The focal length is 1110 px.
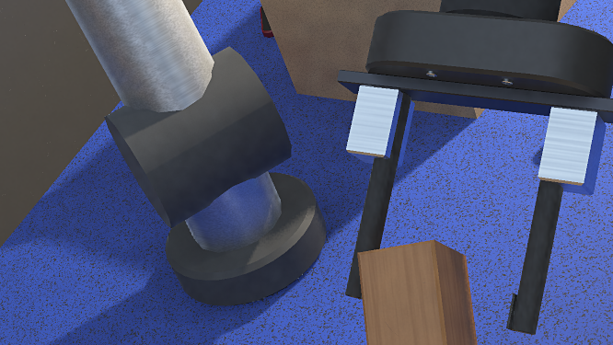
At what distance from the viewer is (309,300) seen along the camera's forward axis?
81.3cm

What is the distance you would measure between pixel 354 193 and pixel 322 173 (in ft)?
0.16

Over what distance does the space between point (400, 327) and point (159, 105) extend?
13.90 inches

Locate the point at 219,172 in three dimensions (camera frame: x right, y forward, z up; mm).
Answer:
(-61, 780, 0)

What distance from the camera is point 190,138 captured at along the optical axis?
2.515ft

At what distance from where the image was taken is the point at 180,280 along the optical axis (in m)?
0.85

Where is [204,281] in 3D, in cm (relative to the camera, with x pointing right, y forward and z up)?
(-7.5, 82.1, -8.1)

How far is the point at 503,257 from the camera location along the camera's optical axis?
0.78 m

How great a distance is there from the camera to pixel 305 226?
830 millimetres

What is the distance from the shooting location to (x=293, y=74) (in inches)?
40.86

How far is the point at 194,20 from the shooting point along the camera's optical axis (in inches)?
49.40

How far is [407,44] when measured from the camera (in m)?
0.49

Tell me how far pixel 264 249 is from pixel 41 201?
1.051ft

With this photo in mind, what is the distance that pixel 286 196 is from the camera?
0.86 metres

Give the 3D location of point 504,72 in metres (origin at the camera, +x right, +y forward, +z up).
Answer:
(0.083, 0.469, 0.042)
